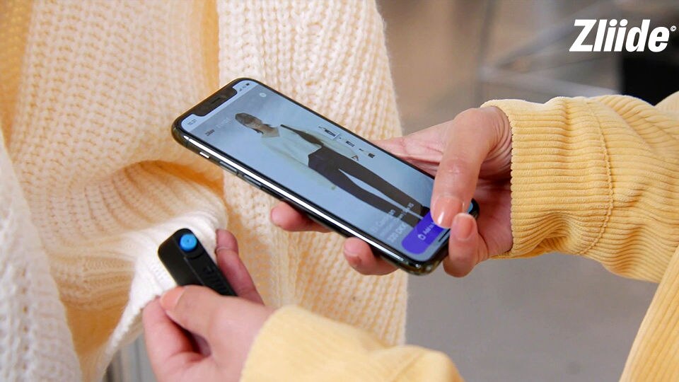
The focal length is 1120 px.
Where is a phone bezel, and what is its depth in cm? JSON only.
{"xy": [301, 200], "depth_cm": 52.5}
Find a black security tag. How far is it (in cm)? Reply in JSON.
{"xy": [192, 263], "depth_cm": 48.4}
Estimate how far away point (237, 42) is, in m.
0.537
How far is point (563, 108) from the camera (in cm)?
58.5
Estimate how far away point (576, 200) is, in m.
0.569
